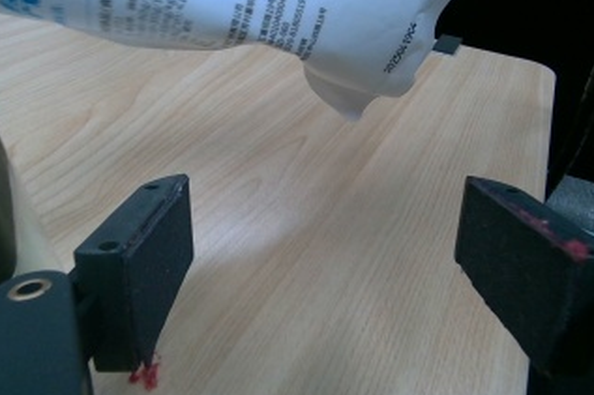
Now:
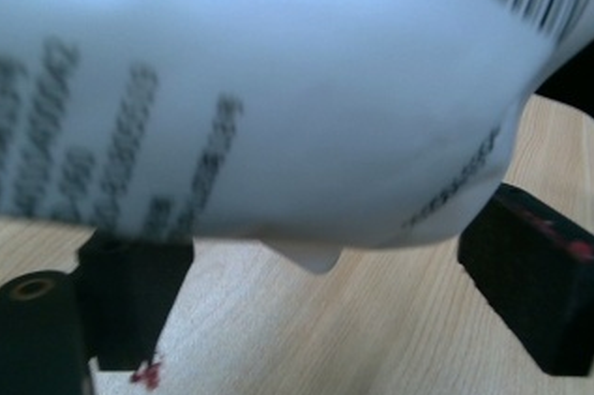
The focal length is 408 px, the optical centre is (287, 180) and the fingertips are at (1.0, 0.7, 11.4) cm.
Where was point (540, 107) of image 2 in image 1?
[506, 60]
